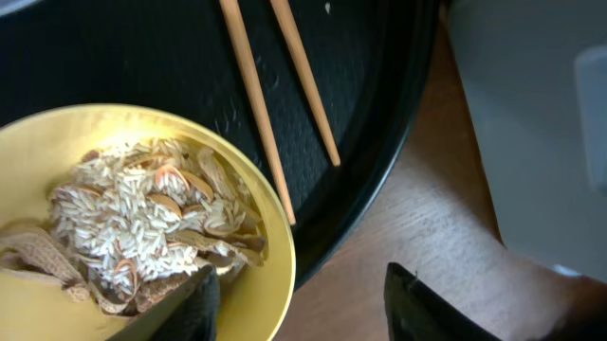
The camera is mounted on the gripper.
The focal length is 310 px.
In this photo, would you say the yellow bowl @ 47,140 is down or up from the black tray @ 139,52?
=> down
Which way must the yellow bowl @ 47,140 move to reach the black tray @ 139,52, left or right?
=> right
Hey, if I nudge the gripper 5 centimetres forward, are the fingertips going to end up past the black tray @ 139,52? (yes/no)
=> no
